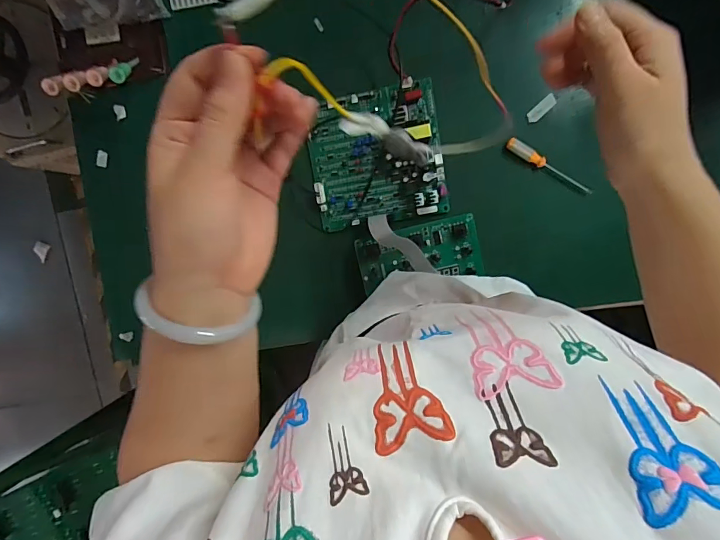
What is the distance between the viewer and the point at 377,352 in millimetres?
260

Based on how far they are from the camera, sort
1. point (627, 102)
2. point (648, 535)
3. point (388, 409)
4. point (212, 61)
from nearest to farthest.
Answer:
point (648, 535)
point (212, 61)
point (388, 409)
point (627, 102)

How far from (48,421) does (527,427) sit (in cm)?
214.5

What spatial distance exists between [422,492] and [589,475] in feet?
0.25

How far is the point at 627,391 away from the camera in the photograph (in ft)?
0.68

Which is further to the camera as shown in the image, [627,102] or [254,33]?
[254,33]

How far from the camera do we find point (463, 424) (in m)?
0.21

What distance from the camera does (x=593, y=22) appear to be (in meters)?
0.25

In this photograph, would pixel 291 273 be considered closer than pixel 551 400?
No

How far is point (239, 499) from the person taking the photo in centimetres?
21.7

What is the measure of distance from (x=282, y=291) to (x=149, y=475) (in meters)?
0.33

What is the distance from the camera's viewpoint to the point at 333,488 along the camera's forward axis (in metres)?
0.20

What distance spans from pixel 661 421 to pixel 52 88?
0.69 metres

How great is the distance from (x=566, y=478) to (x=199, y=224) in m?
0.20

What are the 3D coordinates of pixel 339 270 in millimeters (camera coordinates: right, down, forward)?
(-30, 1, 588)

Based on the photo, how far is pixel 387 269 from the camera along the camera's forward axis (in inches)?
22.54

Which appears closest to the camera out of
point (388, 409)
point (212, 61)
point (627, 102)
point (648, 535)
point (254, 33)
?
point (648, 535)

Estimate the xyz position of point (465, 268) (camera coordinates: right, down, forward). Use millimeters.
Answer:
(145, -2, 571)

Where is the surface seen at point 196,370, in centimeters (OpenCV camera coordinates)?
(-9.8, 6.0, 24.8)

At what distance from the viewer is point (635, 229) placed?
30.2 centimetres

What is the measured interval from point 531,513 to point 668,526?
0.173ft

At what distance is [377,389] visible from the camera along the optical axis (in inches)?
9.17

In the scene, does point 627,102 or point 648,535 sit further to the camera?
point 627,102
